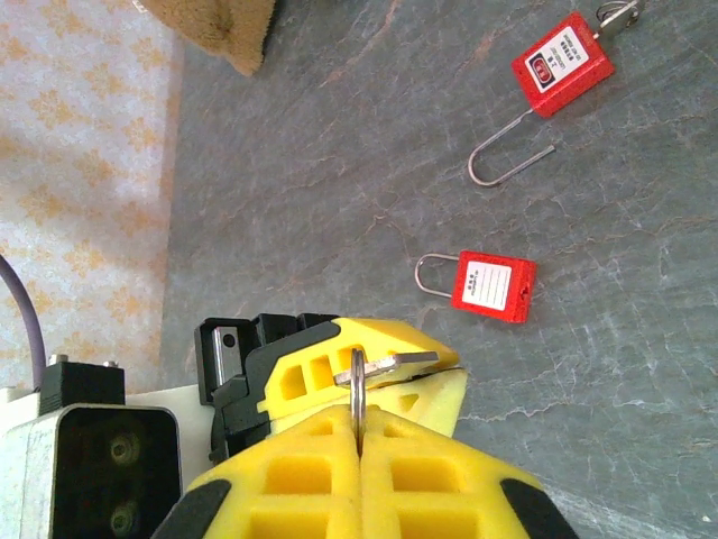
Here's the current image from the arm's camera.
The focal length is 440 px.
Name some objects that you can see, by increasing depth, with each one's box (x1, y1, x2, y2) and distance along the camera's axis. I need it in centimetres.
red padlock: [468, 0, 645, 186]; 25.0 cm
red padlock: [414, 250, 536, 323]; 26.9 cm

